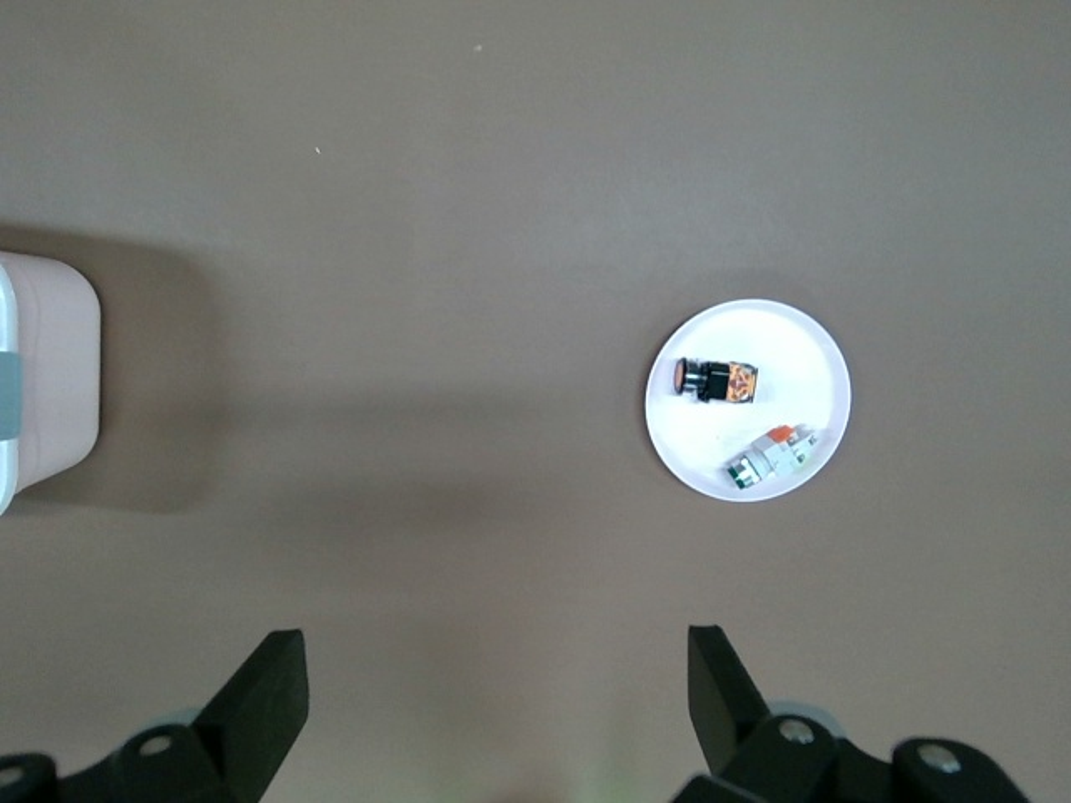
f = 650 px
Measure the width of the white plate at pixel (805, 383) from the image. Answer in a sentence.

The white plate at pixel (805, 383) measures 18 centimetres across.

